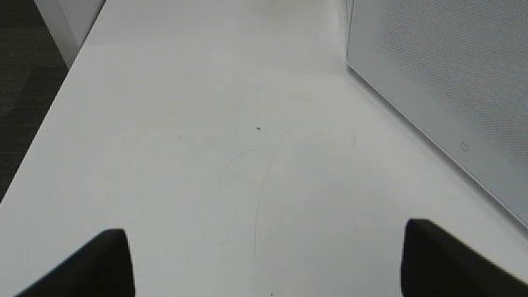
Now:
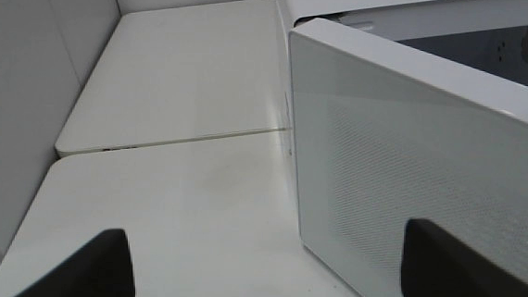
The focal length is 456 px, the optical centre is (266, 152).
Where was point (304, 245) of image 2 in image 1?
[348, 66]
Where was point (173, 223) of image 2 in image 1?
[229, 39]
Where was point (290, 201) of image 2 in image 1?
[340, 31]
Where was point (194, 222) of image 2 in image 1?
[248, 40]
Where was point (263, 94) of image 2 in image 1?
out of view
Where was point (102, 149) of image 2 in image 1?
out of view
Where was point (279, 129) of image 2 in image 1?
out of view
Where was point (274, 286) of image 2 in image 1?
[316, 97]
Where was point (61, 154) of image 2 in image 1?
out of view
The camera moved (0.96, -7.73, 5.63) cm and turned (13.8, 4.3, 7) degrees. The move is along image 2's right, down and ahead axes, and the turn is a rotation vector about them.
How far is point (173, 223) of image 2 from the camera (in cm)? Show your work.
Match in image 1: (229, 39)
Lens distortion: small
With the camera's turn undone = (229, 39) rotated by (-13.8, -4.3, -7) degrees = (189, 158)
Shift in y = 158 - 223 = -65 px
Pixels from centre = 158 - 152 = 6 px
Depth = (focal length * move down - pixels from centre * move ahead) / shift = (456 * (-7.73) - 6 * 5.63) / (-65) = (-3524.88 - 33.78) / (-65) = -3558.66 / (-65) = 54.7 cm
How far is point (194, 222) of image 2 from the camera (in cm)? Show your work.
Match in image 1: (248, 40)
Lens distortion: small
With the camera's turn undone = (248, 40) rotated by (-13.8, -4.3, -7) degrees = (208, 156)
Shift in y = 156 - 222 = -66 px
Pixels from centre = 156 - 152 = 4 px
Depth = (focal length * move down - pixels from centre * move ahead) / shift = (456 * (-7.73) - 4 * 5.63) / (-66) = (-3524.88 - 22.52) / (-66) = -3547.4 / (-66) = 53.7 cm
